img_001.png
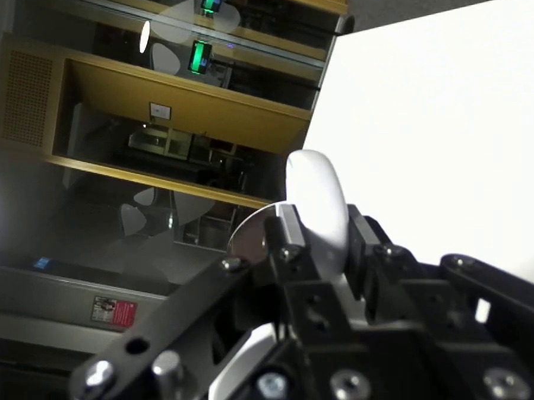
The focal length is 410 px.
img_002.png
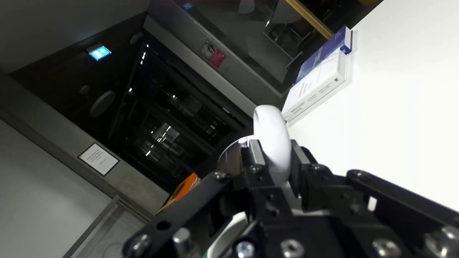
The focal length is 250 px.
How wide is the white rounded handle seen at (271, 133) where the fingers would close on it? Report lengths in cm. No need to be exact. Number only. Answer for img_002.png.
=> 2
